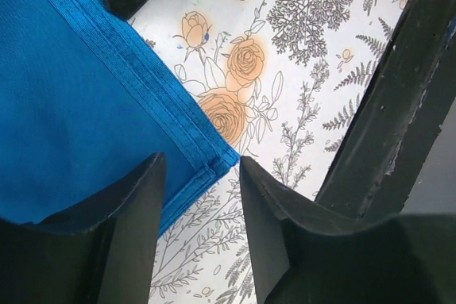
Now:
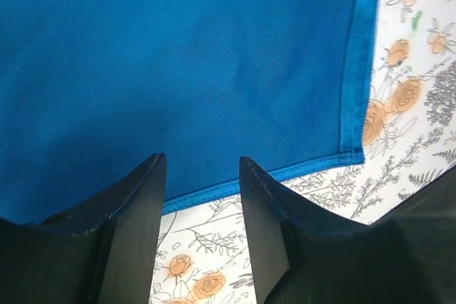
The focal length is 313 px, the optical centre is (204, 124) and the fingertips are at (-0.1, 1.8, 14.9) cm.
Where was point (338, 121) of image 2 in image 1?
[171, 142]
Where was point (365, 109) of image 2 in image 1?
[199, 111]
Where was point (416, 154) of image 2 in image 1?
[313, 102]
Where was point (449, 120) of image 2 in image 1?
[324, 47]
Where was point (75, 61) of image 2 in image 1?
out of view
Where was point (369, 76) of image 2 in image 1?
[171, 82]
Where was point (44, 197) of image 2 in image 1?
out of view
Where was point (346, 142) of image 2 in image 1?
[196, 157]
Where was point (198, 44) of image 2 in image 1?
out of view
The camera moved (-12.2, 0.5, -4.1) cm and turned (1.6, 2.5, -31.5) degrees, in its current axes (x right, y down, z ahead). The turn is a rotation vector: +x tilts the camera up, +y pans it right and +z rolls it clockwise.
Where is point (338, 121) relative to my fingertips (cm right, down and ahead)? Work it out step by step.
Same point in image 1: (171, 142)
Lens distortion: small
Without the rotation = (171, 142) rotated by (-1.6, -2.5, 31.5) degrees = (151, 127)
Disparity in x = 151 - 338 = -187 px
Pixels from centre = 151 - 204 = -53 px
Depth = (focal length * move right - pixels from centre * move ahead) / disparity = (313 * (-12.2) - (-53) * (-4.1)) / (-187) = (-3818.6 - 217.3) / (-187) = -4035.9 / (-187) = 21.6 cm
Right of the camera: about 9.4 cm
Down from the camera: about -0.2 cm
Offset = (right, down, depth) - fingertips = (9.4, -0.2, 21.6) - (-0.1, 1.8, 14.9) = (9.5, -2.0, 6.7) cm
Between the fingers? no
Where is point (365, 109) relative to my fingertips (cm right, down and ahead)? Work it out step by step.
Same point in image 1: (199, 111)
Lens distortion: small
Without the rotation = (199, 111) rotated by (-1.6, -2.5, 31.5) degrees = (191, 115)
Disparity in x = 191 - 365 = -174 px
Pixels from centre = 191 - 204 = -13 px
Depth = (focal length * move right - pixels from centre * move ahead) / disparity = (313 * (-12.2) - (-13) * (-4.1)) / (-174) = (-3818.6 - 53.3) / (-174) = -3871.9 / (-174) = 22.3 cm
Right of the camera: about 11.7 cm
Down from the camera: about -1.0 cm
Offset = (right, down, depth) - fingertips = (11.7, -1.0, 22.3) - (-0.1, 1.8, 14.9) = (11.8, -2.8, 7.4) cm
Between the fingers? no
